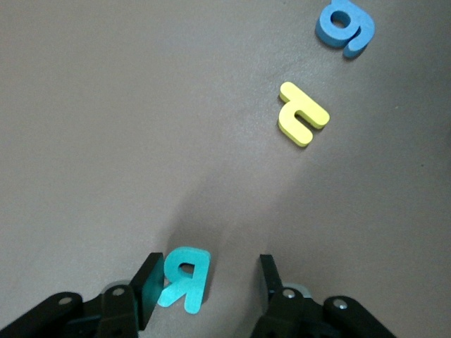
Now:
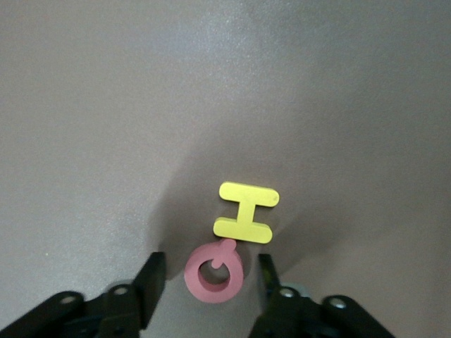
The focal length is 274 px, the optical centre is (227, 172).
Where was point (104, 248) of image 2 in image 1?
out of view
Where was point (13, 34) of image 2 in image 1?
[244, 202]
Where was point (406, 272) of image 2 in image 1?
out of view
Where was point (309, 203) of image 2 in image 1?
out of view
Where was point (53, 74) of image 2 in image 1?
[274, 241]
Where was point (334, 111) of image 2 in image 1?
out of view
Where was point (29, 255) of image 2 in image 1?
out of view
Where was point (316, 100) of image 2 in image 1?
out of view
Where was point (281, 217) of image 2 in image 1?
out of view
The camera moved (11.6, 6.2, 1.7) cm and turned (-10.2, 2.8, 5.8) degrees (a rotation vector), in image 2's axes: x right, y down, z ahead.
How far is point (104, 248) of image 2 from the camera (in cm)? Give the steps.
In image 1: out of view, so can't triangulate
Depth by eye ≈ 15.6 cm
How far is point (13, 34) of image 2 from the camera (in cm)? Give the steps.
In image 1: (244, 202)
Lens distortion: small
Corrected for the turn = (244, 202) rotated by (10.2, -2.8, -5.8) degrees = (231, 152)
Parallax in x = 231 - 13 = 218 px
Pixels from centre = 231 - 227 = 4 px
Depth = (focal length × move right - pixels from centre × move ahead) / parallax = (274 × 11.6 - 4 × 1.7) / 218 = (3178.4 - 6.8) / 218 = 3171.6 / 218 = 14.5 cm
